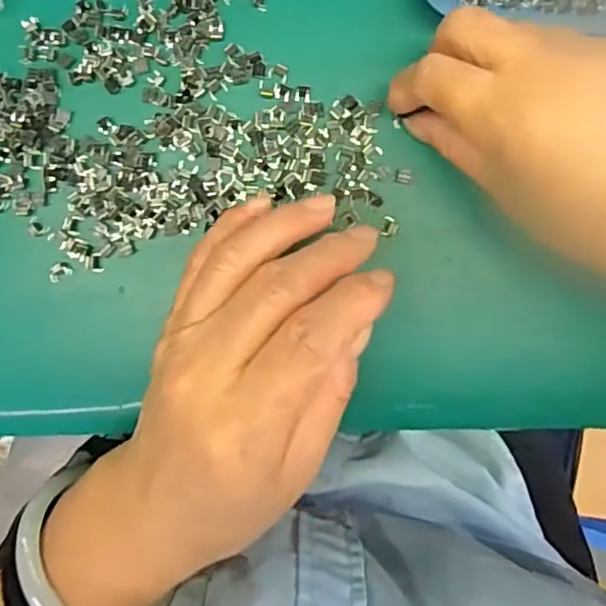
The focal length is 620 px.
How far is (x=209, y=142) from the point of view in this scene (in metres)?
0.265

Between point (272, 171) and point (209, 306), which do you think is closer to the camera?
point (209, 306)

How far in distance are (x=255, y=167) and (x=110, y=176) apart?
66 millimetres

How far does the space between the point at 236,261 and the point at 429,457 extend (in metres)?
0.265

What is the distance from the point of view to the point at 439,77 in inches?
8.43

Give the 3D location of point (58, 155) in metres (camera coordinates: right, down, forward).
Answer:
(-0.111, -0.068, 0.263)

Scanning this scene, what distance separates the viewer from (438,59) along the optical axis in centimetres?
21.9

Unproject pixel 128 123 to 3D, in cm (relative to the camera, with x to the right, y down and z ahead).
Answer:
(-8.1, -8.4, 26.7)

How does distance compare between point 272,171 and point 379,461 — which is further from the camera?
point 379,461

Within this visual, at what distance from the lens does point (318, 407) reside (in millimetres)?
230

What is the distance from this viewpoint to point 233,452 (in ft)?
0.684

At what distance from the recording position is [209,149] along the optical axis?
0.266m

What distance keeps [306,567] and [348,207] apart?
0.152m

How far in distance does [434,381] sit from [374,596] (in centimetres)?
8.9

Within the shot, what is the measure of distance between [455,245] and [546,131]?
0.273ft

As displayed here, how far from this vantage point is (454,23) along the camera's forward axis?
0.216 metres

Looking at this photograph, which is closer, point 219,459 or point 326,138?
point 219,459

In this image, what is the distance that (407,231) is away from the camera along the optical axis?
10.88 inches

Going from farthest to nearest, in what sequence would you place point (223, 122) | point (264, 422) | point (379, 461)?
point (379, 461)
point (223, 122)
point (264, 422)

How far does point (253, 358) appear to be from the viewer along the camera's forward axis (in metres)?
0.211

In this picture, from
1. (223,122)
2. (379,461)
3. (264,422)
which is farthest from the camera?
(379,461)

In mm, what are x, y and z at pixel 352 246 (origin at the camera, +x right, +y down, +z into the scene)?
(18, -25, 234)

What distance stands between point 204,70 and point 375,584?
0.765 feet
